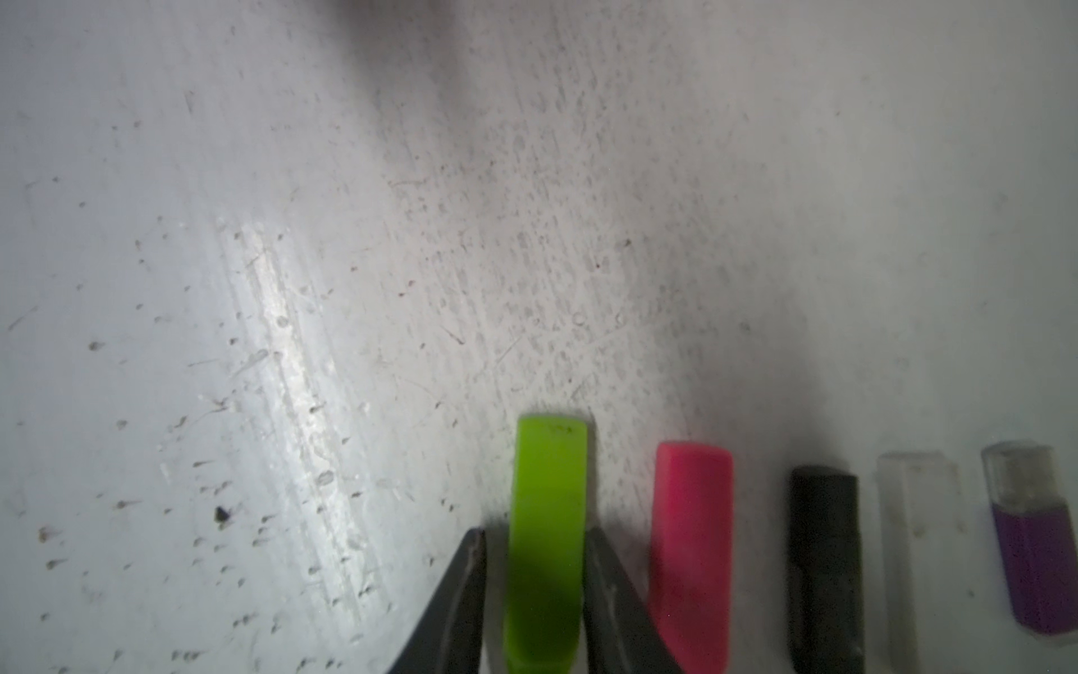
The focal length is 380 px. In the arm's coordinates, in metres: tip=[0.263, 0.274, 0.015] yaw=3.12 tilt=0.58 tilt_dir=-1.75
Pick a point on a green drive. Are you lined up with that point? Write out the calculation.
Green drive: at (544, 495)
Where the gripper would land: (537, 550)
Error right in the picture ≈ 0.001 m
Error up in the picture ≈ 0.013 m
Picture right, in the arm's axes = (cos(yaw), sin(yaw)) = (cos(3.12), sin(3.12)) = (-1.000, 0.022)
Picture up, in the arm's axes = (-sin(yaw), cos(yaw)) = (-0.022, -1.000)
Move = error right × picture right + error up × picture up = 0.001 × (-1.000, 0.022) + 0.013 × (-0.022, -1.000) = (-0.001, -0.013) m
Target = tip + move = (0.263, 0.274) + (-0.001, -0.013) = (0.262, 0.261) m
Distance to move = √((-0.001)² + (-0.013)²) = 0.013 m
Lined up (within 0.02 m)? 0.013 < 0.02, so yes
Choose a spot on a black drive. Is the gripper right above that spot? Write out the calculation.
Black drive: at (826, 560)
Where the gripper would land: (537, 550)
Error right in the picture ≈ 0.075 m
Error up in the picture ≈ -0.004 m
Picture right, in the arm's axes = (cos(yaw), sin(yaw)) = (cos(3.12), sin(3.12)) = (-1.000, 0.022)
Picture up, in the arm's axes = (-sin(yaw), cos(yaw)) = (-0.022, -1.000)
Move = error right × picture right + error up × picture up = 0.075 × (-1.000, 0.022) + (-0.004) × (-0.022, -1.000) = (-0.075, 0.006) m
Target = tip + move = (0.263, 0.274) + (-0.075, 0.006) = (0.188, 0.280) m
Distance to move = √((-0.075)² + 0.006²) = 0.075 m
Lined up (within 0.02 m)? 0.075 ≥ 0.02, so no
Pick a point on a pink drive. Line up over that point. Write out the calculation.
Pink drive: at (691, 543)
Where the gripper would land: (537, 550)
Error right in the picture ≈ 0.039 m
Error up in the picture ≈ 0.001 m
Picture right, in the arm's axes = (cos(yaw), sin(yaw)) = (cos(3.12), sin(3.12)) = (-1.000, 0.022)
Picture up, in the arm's axes = (-sin(yaw), cos(yaw)) = (-0.022, -1.000)
Move = error right × picture right + error up × picture up = 0.039 × (-1.000, 0.022) + 0.001 × (-0.022, -1.000) = (-0.039, 0.000) m
Target = tip + move = (0.263, 0.274) + (-0.039, 0.000) = (0.224, 0.274) m
Distance to move = √((-0.039)² + 0.000²) = 0.039 m
Lined up to begin with (within 0.02 m)? 0.039 ≥ 0.02, so no
